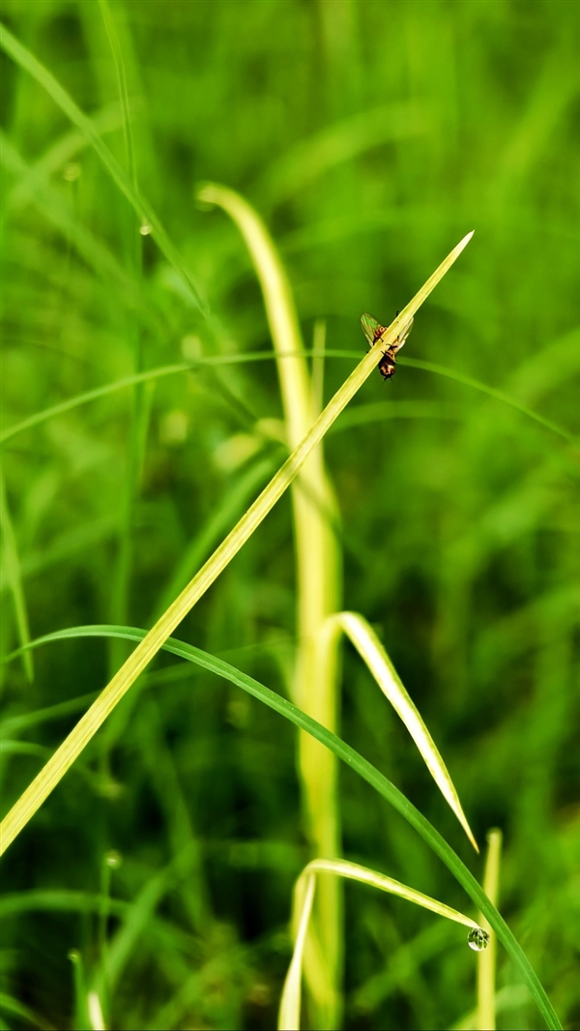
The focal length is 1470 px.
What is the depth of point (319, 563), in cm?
21.4
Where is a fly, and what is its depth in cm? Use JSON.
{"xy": [378, 335], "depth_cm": 16.4}
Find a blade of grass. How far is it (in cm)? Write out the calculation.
Pixel: (396, 699)
Edge pixels: (339, 612), (477, 849)
Span in pixels = √((477 - 339)² + (849 - 612)²) = 274 px
True span ≈ 3.0 cm
Distance from the camera = focal length · true span / span in pixels = 1470 · 3.0 / 274 = 16.1 cm
